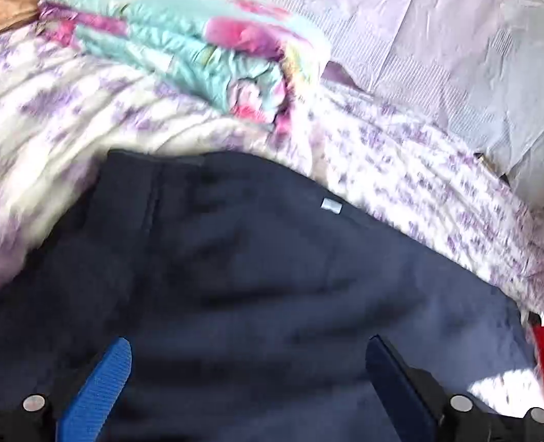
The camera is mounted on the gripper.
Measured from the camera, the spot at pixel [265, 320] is 18 centimeters away.
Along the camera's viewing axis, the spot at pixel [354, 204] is 40 centimeters out.
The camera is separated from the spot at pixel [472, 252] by 56 centimeters.
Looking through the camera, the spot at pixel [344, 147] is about 53 centimeters away.
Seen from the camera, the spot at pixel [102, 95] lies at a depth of 28 centimeters.
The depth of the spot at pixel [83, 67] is 30 centimeters.
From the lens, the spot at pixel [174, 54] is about 35 centimeters away.
